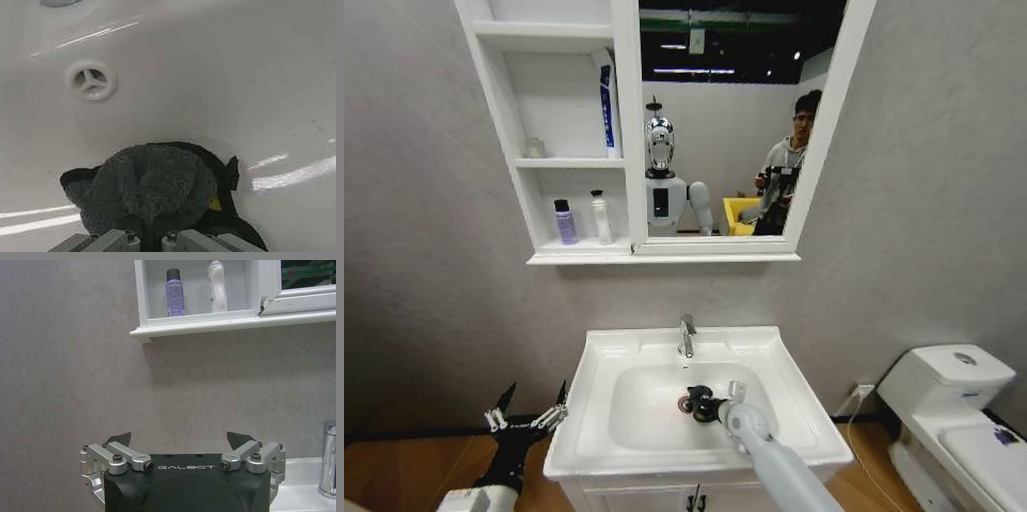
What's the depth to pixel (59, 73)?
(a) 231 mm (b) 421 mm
a
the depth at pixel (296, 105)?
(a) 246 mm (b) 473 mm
a
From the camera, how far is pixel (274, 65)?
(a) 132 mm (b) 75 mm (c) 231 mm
c
